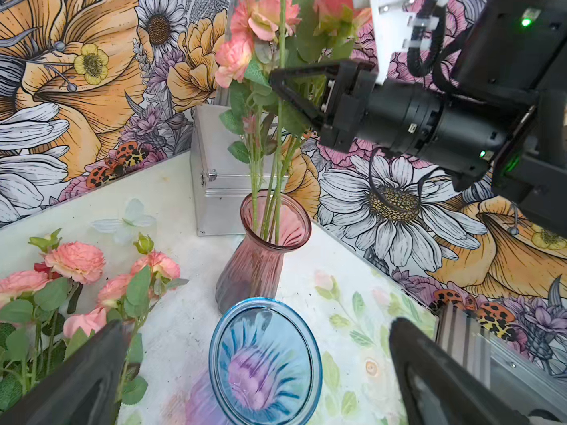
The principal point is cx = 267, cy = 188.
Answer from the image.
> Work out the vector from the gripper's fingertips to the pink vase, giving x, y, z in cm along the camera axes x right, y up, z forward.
[-1.8, -8.5, 31.7]
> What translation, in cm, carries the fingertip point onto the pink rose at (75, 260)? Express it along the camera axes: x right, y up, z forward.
[-27.0, -5.4, 29.8]
